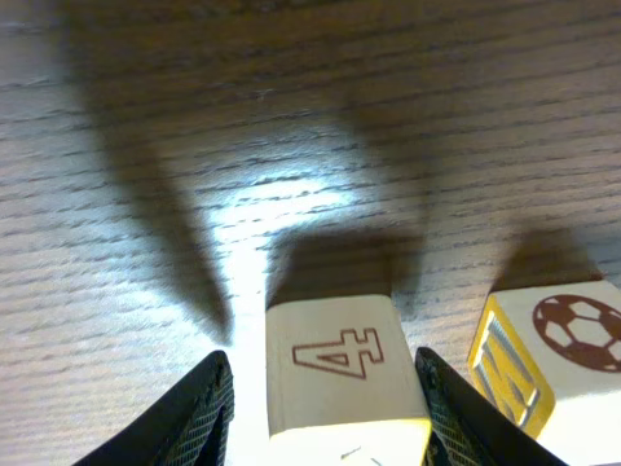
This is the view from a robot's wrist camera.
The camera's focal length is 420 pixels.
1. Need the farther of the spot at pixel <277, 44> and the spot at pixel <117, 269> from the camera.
spot at pixel <117, 269>
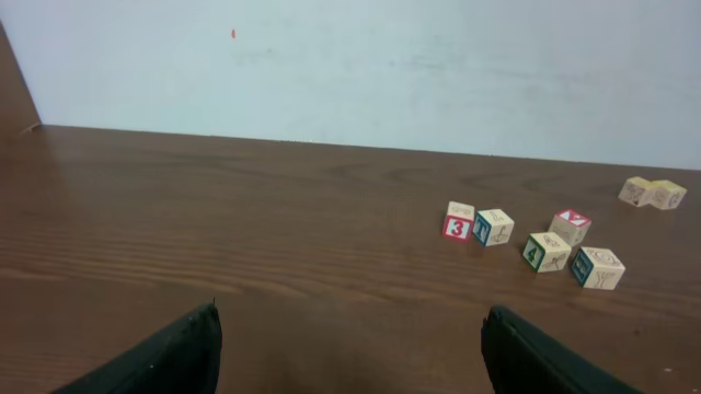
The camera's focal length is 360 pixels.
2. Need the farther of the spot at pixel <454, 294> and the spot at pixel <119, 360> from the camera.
spot at pixel <454, 294>
